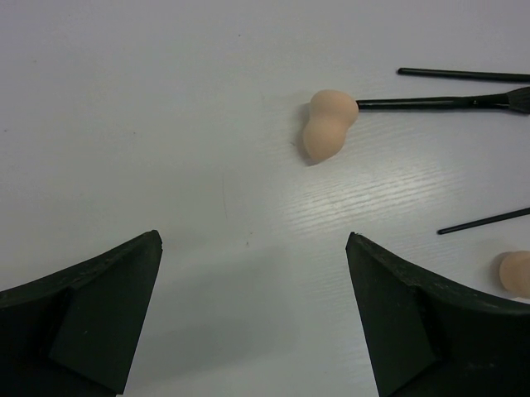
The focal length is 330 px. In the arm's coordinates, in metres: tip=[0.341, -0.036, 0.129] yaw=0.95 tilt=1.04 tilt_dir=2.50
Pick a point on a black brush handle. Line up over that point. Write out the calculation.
Black brush handle: at (507, 78)
Spot straight below the gripper: (253, 245)
Offset right in the image ~ 0.230 m
Offset up in the image ~ 0.149 m
Image right, in the arm's axes = (cos(yaw), sin(yaw)) = (cos(0.95), sin(0.95)) = (0.582, 0.813)
Image up, in the arm's axes = (-sin(yaw), cos(yaw)) = (-0.813, 0.582)
Move = offset right * image right + offset up * image up = 0.230 * (0.582, 0.813) + 0.149 * (-0.813, 0.582) = (0.013, 0.274) m
Goal = tip + move = (0.341, -0.036) + (0.013, 0.274) = (0.354, 0.238) m
Distance to move = sqrt(0.013**2 + 0.274**2) = 0.274 m
Already lined up (within 0.02 m)? 0.274 >= 0.02, so no
